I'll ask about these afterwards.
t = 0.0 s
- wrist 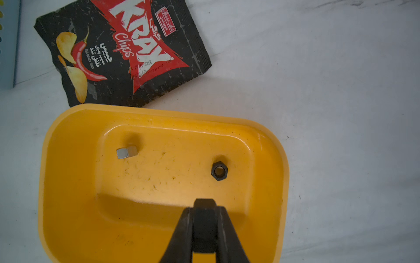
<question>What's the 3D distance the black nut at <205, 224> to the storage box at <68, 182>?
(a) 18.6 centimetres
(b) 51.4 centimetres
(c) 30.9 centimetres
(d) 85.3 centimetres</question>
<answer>a</answer>
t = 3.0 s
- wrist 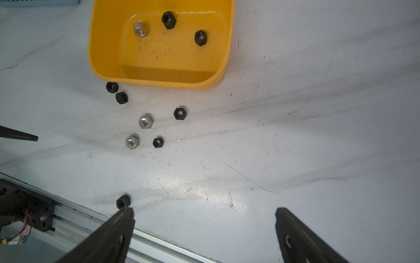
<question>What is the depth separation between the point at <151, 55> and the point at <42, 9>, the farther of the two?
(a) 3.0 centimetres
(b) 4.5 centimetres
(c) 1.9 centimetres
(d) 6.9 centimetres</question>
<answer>d</answer>
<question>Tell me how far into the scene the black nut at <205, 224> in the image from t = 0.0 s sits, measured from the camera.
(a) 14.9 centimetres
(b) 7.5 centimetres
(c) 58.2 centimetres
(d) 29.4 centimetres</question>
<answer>b</answer>
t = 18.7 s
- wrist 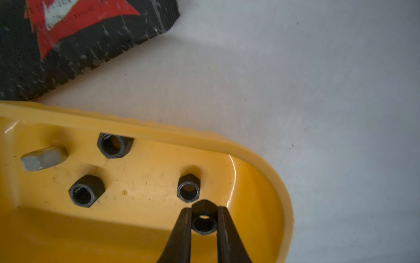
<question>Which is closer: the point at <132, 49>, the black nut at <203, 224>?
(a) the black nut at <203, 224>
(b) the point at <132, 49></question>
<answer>a</answer>
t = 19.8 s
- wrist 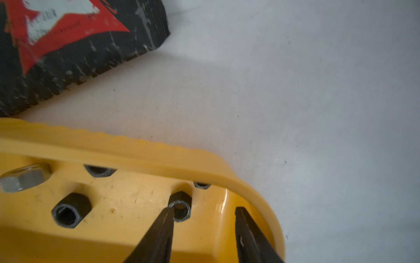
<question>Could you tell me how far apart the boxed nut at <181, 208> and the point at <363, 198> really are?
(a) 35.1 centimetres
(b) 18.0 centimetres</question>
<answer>b</answer>
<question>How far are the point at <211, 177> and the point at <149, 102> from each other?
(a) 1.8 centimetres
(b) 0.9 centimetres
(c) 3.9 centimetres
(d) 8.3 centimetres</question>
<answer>d</answer>
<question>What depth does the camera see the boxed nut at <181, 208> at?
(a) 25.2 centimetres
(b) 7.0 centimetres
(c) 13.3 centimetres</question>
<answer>c</answer>
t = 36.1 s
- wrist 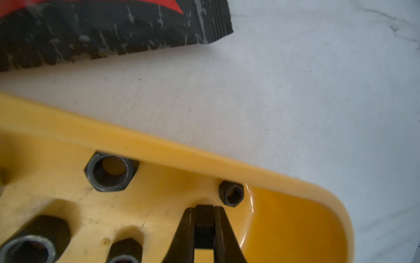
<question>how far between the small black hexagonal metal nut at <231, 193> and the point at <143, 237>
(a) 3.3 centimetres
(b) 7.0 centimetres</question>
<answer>b</answer>
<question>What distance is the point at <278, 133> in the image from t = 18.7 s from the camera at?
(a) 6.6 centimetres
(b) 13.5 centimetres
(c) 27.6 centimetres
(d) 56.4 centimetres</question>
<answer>b</answer>
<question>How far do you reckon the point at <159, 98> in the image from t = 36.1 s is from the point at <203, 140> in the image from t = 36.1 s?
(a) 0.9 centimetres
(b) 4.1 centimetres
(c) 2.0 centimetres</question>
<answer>b</answer>
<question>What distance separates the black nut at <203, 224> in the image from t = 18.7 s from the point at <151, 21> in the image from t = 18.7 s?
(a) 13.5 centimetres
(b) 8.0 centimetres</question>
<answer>a</answer>
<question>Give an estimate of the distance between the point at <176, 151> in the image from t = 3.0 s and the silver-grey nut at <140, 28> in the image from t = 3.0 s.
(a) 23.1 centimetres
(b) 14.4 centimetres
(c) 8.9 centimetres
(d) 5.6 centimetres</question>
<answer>a</answer>
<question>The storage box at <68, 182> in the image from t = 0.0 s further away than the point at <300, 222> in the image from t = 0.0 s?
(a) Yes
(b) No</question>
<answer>b</answer>
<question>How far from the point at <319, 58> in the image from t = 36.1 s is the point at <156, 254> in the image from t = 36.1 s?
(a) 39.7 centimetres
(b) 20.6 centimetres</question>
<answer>b</answer>
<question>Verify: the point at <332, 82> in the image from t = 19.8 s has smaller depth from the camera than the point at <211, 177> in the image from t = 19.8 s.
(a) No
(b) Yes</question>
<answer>a</answer>
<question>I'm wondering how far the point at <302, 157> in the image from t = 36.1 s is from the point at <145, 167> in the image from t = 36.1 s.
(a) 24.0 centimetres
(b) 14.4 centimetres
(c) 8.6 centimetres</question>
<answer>b</answer>
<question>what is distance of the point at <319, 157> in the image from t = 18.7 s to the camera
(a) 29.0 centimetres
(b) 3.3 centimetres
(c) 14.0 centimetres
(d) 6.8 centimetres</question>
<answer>c</answer>
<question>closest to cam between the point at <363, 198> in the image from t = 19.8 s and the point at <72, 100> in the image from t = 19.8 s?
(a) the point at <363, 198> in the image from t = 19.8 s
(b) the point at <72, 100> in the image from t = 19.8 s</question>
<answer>b</answer>
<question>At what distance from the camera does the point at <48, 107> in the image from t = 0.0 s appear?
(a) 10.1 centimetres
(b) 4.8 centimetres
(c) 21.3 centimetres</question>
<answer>c</answer>
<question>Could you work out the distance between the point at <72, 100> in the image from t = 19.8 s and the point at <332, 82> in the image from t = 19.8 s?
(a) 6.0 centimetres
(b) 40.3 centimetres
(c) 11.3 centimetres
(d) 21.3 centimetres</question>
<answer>d</answer>
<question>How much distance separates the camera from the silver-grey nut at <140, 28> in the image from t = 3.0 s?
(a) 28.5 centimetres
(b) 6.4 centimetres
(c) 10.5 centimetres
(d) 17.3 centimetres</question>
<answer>a</answer>
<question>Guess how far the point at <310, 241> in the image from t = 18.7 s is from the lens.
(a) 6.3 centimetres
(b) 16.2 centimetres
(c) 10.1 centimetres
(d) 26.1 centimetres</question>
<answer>b</answer>
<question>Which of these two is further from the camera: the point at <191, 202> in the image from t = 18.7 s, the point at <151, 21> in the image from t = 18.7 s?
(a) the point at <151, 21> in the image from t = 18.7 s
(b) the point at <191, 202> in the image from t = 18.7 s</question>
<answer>b</answer>
